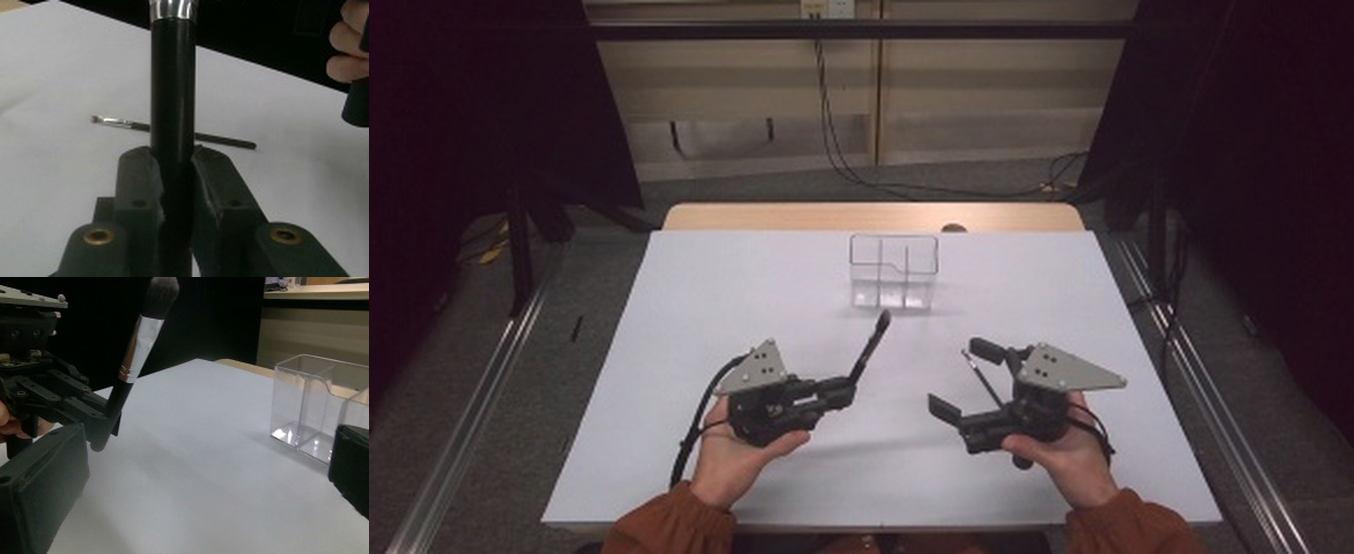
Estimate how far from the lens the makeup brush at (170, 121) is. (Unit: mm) 83 mm.
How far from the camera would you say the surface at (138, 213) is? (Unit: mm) 65 mm.
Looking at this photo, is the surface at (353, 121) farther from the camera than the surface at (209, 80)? No.
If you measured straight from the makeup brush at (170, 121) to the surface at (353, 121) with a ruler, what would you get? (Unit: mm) 208 mm.
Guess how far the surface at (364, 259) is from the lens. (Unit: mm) 259 mm.
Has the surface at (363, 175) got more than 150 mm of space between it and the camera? Yes.
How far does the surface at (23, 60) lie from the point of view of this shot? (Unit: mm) 378 mm.
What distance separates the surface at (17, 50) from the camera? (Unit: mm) 395 mm.
